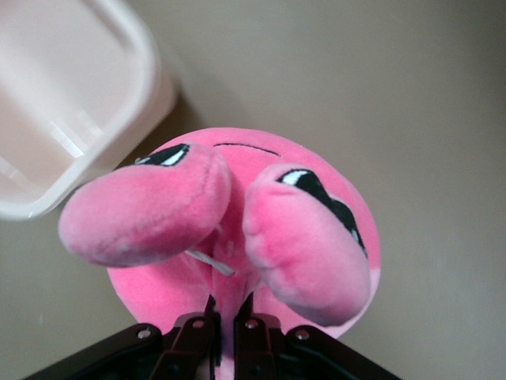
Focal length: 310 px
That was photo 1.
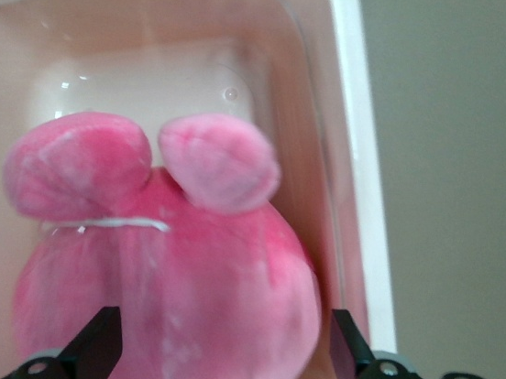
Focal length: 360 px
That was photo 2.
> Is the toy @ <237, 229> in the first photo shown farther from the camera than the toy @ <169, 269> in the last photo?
No.
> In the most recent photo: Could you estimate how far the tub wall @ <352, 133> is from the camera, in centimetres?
15.4
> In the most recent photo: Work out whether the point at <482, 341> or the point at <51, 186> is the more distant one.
point at <482, 341>
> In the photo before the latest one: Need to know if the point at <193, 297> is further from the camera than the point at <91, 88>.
No.
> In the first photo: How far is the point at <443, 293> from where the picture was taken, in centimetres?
41.9
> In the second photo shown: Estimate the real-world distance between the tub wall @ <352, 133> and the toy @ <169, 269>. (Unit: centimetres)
11.6
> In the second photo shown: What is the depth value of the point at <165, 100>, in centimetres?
28.7
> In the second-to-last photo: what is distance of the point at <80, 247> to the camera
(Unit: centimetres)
9.9
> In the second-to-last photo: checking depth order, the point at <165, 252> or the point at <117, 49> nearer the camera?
point at <165, 252>
